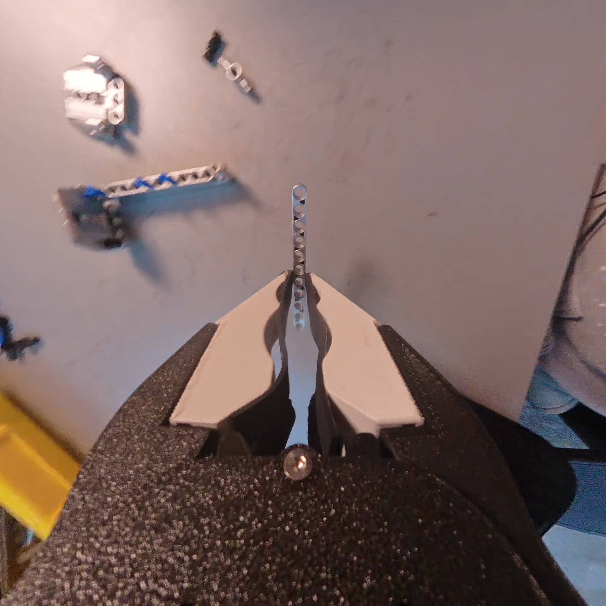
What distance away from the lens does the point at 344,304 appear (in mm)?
108

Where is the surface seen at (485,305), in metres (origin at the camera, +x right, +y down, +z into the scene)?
(0.126, 0.002, 0.176)

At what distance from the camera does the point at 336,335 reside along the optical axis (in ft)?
0.301

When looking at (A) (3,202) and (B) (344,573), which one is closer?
(B) (344,573)

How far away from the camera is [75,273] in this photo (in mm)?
194

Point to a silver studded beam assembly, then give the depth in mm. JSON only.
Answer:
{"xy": [152, 183], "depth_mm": 159}

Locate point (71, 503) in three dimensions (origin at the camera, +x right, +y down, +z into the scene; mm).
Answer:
(-45, 39, 49)

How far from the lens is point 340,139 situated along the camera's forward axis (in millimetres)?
160

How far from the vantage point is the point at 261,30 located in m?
0.150

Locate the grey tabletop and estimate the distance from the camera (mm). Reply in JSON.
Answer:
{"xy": [426, 131], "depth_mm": 154}

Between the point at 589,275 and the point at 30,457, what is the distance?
0.425 metres

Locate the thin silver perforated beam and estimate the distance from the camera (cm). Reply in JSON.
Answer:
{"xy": [299, 236], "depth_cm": 13.9}

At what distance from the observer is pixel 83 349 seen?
20.9cm

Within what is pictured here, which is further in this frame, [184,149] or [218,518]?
[184,149]

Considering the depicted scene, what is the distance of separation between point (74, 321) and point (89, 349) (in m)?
0.026

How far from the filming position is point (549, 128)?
14.9 centimetres

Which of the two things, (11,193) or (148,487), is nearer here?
(148,487)

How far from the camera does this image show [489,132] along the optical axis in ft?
0.498

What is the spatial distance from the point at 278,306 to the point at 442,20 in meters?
0.185

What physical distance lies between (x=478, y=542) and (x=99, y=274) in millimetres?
245
